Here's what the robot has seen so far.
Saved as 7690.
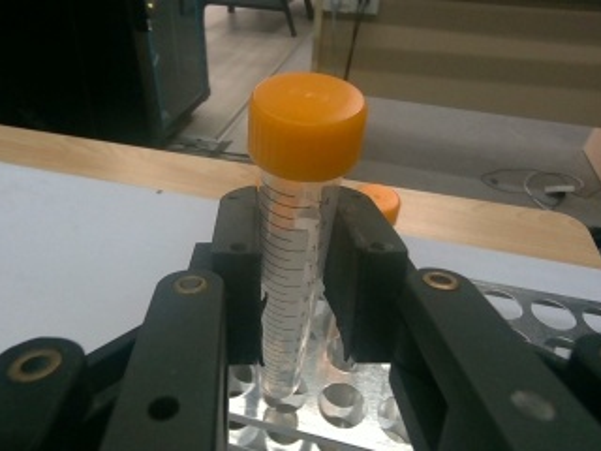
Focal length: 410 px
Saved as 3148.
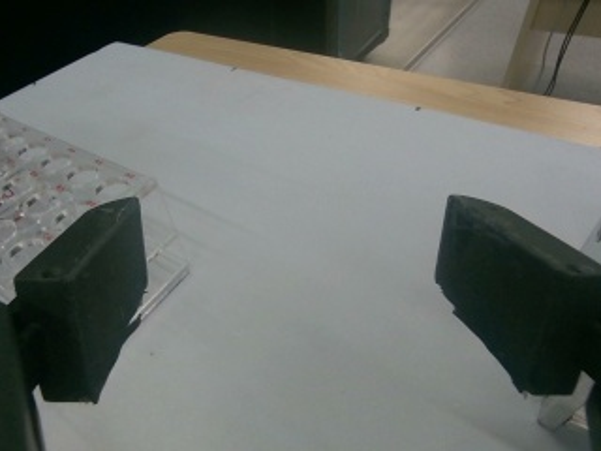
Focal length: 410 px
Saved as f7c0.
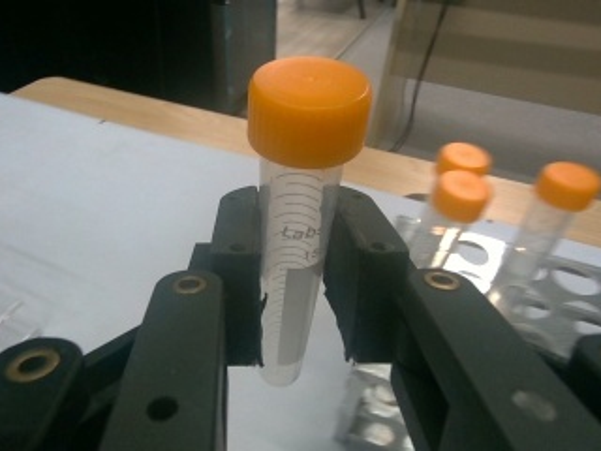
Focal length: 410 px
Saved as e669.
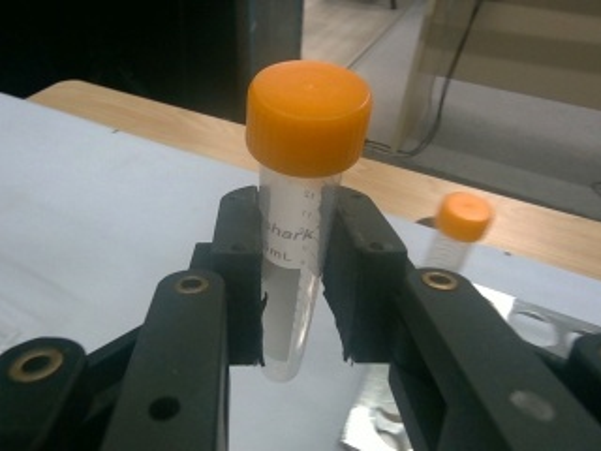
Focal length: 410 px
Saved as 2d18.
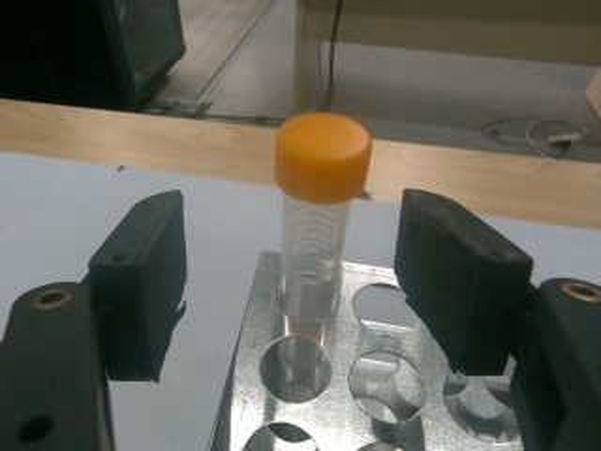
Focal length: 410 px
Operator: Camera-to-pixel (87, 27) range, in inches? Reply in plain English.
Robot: Somewhere near 46.1 inches.
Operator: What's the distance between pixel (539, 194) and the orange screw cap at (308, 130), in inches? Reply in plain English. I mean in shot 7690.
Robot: Around 72.7 inches, point to point.
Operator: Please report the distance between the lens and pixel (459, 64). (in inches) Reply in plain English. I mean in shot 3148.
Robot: Pixel (459, 64) sits about 74.9 inches away.
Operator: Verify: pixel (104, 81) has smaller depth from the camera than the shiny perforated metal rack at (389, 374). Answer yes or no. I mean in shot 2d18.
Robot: no
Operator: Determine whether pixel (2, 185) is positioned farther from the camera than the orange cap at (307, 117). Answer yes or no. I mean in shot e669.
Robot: yes
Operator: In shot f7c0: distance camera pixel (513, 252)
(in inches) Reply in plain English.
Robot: Close to 8.2 inches.
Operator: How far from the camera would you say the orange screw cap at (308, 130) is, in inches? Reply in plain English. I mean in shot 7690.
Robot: 2.5 inches from the camera.
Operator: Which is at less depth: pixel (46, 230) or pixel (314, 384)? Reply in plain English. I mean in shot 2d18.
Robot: Pretty sure it's pixel (314, 384).
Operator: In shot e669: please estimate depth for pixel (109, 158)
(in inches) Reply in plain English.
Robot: Pixel (109, 158) sits about 15.6 inches away.
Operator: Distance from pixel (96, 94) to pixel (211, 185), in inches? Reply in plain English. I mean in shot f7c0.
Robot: approx 11.4 inches
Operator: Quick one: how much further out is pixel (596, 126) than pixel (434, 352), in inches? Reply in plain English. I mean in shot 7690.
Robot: It's 50.9 inches farther away.
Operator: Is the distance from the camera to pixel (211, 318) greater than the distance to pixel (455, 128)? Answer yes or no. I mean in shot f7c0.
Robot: no
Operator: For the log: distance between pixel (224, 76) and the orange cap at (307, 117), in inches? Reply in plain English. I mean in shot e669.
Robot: 59.9 inches or so.
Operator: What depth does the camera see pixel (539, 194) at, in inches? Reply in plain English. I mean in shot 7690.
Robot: Pixel (539, 194) sits about 65.4 inches away.
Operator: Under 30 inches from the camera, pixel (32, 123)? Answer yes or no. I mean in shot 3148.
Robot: yes
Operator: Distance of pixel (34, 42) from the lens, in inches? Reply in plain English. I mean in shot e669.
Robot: 42.8 inches, roughly.
